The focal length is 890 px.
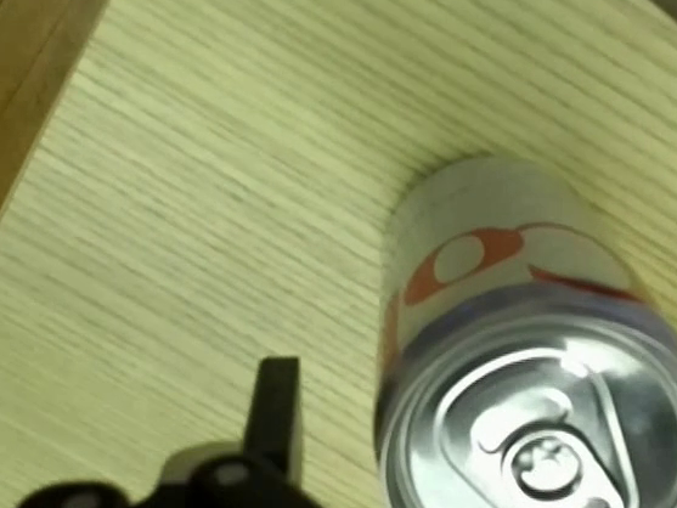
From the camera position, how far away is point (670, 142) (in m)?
0.23

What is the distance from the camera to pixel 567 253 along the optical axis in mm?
165

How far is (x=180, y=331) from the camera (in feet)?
0.82

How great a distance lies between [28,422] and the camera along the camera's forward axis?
0.863 ft

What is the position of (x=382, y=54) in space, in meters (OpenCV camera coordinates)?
(0.011, -0.049, 0.223)

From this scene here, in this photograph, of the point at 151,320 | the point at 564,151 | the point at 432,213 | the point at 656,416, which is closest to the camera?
the point at 656,416

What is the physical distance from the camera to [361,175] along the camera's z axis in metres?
0.23

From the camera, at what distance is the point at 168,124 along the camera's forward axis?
23.1 cm

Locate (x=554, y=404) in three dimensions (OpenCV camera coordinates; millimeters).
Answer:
(36, 25, 146)

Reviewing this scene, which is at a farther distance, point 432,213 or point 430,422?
point 432,213

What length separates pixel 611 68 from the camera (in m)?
0.22

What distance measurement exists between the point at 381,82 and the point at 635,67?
0.06 metres

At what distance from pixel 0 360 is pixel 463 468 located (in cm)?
16.0

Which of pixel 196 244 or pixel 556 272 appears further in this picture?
pixel 196 244

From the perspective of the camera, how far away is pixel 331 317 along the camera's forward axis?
247 millimetres

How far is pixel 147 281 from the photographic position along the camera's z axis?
0.807 feet

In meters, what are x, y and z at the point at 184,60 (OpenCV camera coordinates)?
(-0.038, -0.048, 0.226)

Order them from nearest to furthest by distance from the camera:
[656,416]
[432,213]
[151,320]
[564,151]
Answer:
1. [656,416]
2. [432,213]
3. [564,151]
4. [151,320]

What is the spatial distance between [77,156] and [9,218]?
27 mm

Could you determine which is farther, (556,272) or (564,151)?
(564,151)

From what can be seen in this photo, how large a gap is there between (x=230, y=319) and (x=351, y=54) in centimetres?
7.9

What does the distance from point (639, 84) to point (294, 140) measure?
8.7 cm

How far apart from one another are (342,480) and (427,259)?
0.11m
